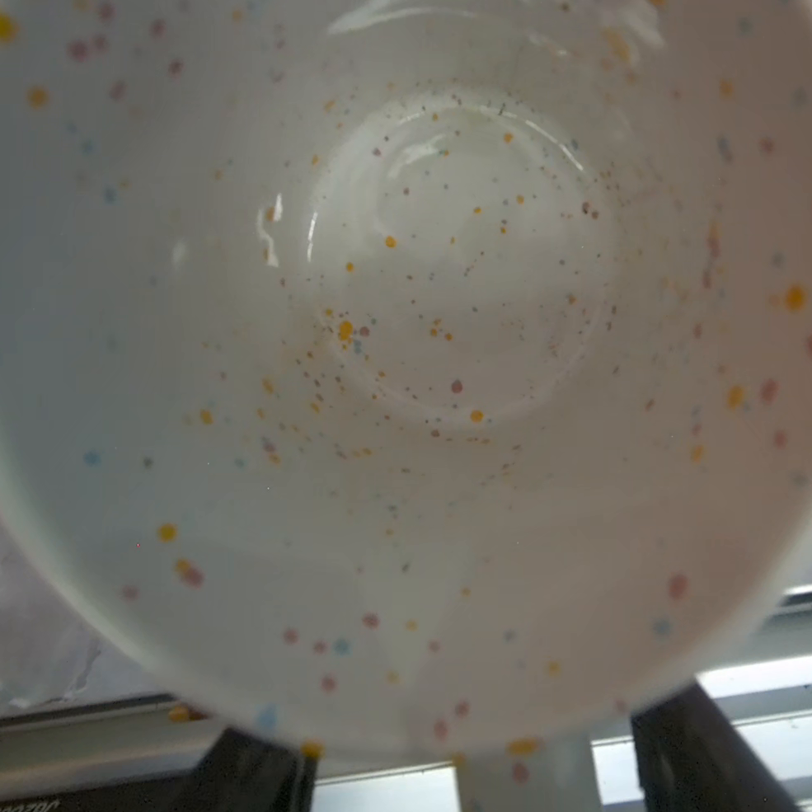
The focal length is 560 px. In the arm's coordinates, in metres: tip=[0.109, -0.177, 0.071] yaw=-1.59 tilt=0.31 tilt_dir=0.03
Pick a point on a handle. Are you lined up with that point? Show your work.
Handle: pixel (521, 800)
Where the gripper would land: (473, 672)
Gap right in the picture ≈ 0.006 m
Gap up in the picture ≈ 0.005 m (measured parallel to the ground, though from here the point appears below the landing spot)
Picture right, in the arm's axes = (cos(yaw), sin(yaw)) = (cos(-1.59), sin(-1.59)) = (-0.019, -1.000)
Picture up, in the arm's axes = (-sin(yaw), cos(yaw)) = (1.000, -0.019)
Move = gap right * picture right + gap up * picture up = 0.006 * (-0.019, -1.000) + 0.005 * (1.000, -0.019) = (0.005, -0.006) m
New position = tip + move = (0.109, -0.177) + (0.005, -0.006) = (0.114, -0.183) m
Length of the move = sqrt(0.005^2 + (-0.006)^2) = 0.008 m
Lined up (within 0.02 m)? 0.008 < 0.02, so yes
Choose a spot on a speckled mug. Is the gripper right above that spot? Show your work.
Speckled mug: pixel (391, 296)
Where the gripper would land: (473, 672)
Gap right in the picture ≈ -0.020 m
Gap up in the picture ≈ 0.057 m
Picture right, in the arm's axes = (cos(yaw), sin(yaw)) = (cos(-1.59), sin(-1.59)) = (-0.019, -1.000)
Picture up, in the arm's axes = (-sin(yaw), cos(yaw)) = (1.000, -0.019)
Move = gap right * picture right + gap up * picture up = -0.020 * (-0.019, -1.000) + 0.057 * (1.000, -0.019) = (0.057, 0.019) m
New position = tip + move = (0.109, -0.177) + (0.057, 0.019) = (0.166, -0.158) m
Length of the move = sqrt(0.057^2 + 0.019^2) = 0.060 m
Lined up (within 0.02 m)? 0.060 >= 0.02, so no
